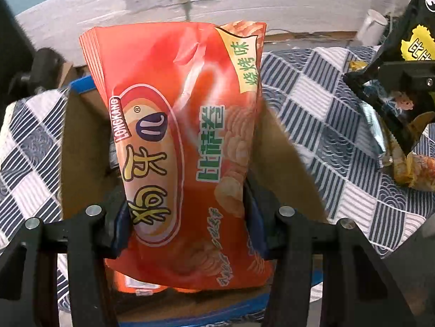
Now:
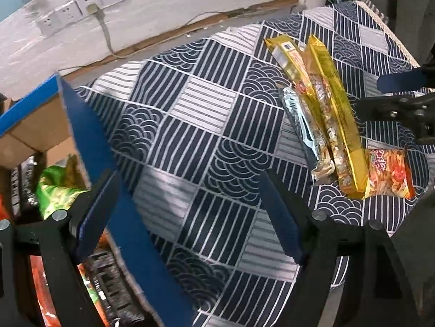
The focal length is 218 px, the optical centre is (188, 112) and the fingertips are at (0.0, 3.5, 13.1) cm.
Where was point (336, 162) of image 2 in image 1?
[393, 157]
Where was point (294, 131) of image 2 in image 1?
[367, 131]
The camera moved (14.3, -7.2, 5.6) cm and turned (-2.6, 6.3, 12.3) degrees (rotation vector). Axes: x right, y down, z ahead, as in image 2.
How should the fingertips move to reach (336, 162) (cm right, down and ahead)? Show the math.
In image 1: (393, 157)
Lens distortion: too large to triangulate
Depth ≈ 22.3 cm
Right of the camera ≈ 18.6 cm
Down from the camera ≈ 6.3 cm
From the fingertips = (right, down, depth) - fingertips = (18.6, 6.3, 22.3) - (0.0, 3.5, 13.1) = (18.6, 2.8, 9.2) cm
Between the fingers? no
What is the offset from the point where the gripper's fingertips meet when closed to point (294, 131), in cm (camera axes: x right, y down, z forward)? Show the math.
In image 1: (367, 131)
Lens distortion: too large to triangulate
Depth ≈ 26.7 cm
Right of the camera ≈ 14.2 cm
Down from the camera ≈ 2.5 cm
From the fingertips = (right, down, depth) - fingertips = (14.2, 2.5, 26.7) - (0.0, 3.5, 13.1) = (14.2, -1.0, 13.6) cm
Between the fingers? no
